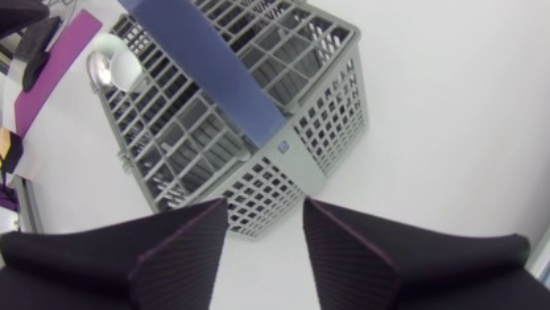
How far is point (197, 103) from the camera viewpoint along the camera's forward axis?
0.17 metres

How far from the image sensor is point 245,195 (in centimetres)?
18.1

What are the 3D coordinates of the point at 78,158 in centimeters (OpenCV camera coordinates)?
(-29.7, 1.3, 38.6)

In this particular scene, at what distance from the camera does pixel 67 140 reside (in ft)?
1.37

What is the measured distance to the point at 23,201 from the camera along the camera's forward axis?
0.37 m

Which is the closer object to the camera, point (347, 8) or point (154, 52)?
point (154, 52)

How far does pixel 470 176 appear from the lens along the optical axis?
205mm

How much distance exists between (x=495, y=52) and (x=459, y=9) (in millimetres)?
67

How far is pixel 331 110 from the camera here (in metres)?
0.18

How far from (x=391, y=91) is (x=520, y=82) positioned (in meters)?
0.14

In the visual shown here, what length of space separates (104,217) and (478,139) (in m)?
0.41

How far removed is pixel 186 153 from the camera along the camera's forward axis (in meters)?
0.16

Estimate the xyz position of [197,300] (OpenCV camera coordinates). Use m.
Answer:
(-0.020, 0.039, 0.072)

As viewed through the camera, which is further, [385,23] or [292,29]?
[385,23]

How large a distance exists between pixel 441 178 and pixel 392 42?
14.6cm

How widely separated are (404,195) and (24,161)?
0.68 metres

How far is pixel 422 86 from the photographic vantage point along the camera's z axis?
24.6 cm

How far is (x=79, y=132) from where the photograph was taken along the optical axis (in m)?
0.41

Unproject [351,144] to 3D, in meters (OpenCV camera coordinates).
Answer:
(0.064, -0.008, 0.246)

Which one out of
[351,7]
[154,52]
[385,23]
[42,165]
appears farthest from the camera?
[42,165]

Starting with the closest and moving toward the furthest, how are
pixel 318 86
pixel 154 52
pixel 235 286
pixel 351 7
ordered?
pixel 318 86 < pixel 154 52 < pixel 235 286 < pixel 351 7

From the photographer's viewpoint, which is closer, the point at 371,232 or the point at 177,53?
the point at 371,232

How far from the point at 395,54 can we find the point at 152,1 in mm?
249
